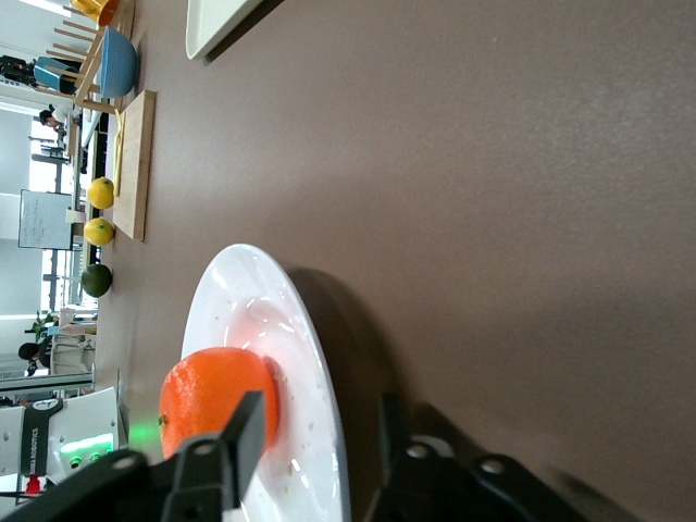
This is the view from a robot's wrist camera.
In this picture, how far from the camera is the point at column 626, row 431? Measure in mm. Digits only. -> 106
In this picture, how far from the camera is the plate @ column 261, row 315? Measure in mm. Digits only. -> 259
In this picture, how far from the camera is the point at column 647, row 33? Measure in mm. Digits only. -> 106
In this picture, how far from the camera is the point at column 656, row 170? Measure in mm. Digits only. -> 103
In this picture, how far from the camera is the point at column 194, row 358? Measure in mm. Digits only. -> 240
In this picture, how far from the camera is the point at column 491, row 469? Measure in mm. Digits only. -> 106
